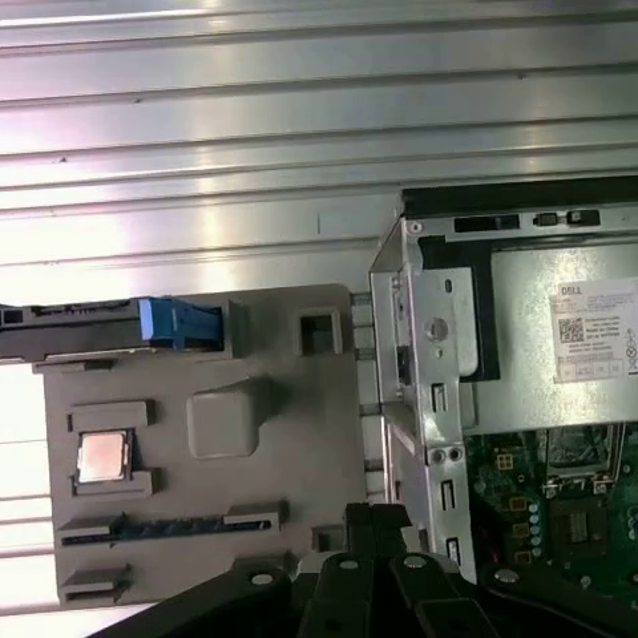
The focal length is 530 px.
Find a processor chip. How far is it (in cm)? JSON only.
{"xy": [104, 451], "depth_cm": 35.6}
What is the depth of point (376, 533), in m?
0.137
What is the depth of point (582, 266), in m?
0.223
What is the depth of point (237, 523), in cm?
34.9
